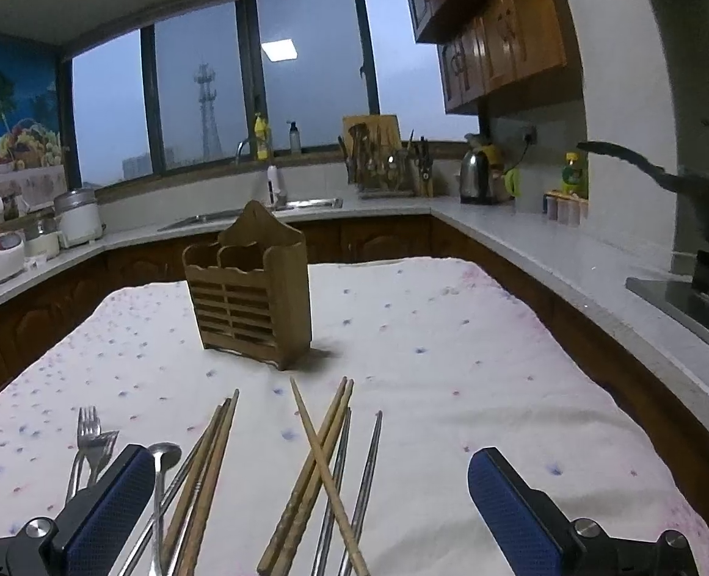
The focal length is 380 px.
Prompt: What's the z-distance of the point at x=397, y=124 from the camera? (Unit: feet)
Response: 5.9 ft

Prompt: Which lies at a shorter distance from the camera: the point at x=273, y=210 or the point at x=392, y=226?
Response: The point at x=392, y=226

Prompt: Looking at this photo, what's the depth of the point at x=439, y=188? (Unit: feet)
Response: 6.3 ft

